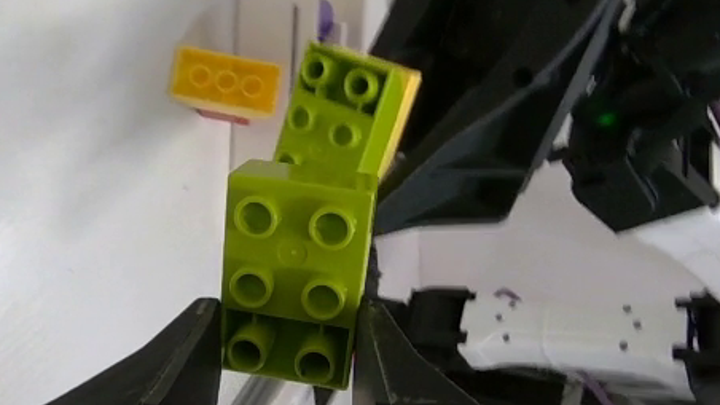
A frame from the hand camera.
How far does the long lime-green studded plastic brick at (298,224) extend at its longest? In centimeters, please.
Approximately 4.9 cm
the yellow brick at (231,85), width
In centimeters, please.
Approximately 3.5 cm
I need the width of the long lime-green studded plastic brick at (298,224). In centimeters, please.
Approximately 3.1 cm
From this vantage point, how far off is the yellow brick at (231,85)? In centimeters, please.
Approximately 37.7 cm
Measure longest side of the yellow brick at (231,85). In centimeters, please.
Approximately 6.5 cm
